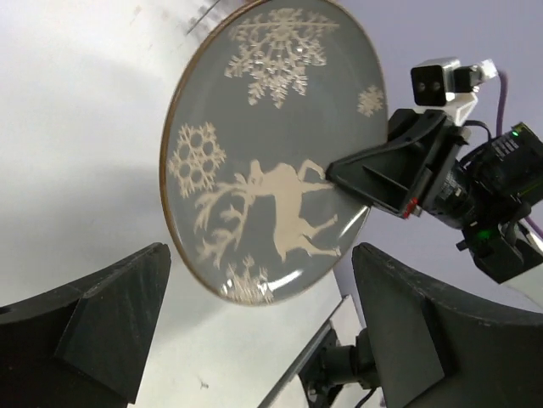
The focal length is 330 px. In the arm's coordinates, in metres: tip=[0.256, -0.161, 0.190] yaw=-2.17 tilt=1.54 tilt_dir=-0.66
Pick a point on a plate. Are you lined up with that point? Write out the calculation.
Plate: pixel (280, 93)
Spot straight below the gripper: (35, 314)
Gap right in the image ≈ 0.008 m
Gap up in the image ≈ 0.116 m
Image right, in the arm's axes = (cos(yaw), sin(yaw)) = (cos(-2.17), sin(-2.17)) = (-0.564, -0.826)
Image up, in the arm's axes = (-sin(yaw), cos(yaw)) = (0.826, -0.564)
Move = gap right × image right + gap up × image up = 0.008 × (-0.564, -0.826) + 0.116 × (0.826, -0.564) = (0.091, -0.072) m
Target = tip + move = (0.256, -0.161) + (0.091, -0.072) = (0.347, -0.233) m
Distance to move = √(0.091² + (-0.072)²) = 0.116 m
Lined up (within 0.02 m)? 0.116 ≥ 0.02, so no
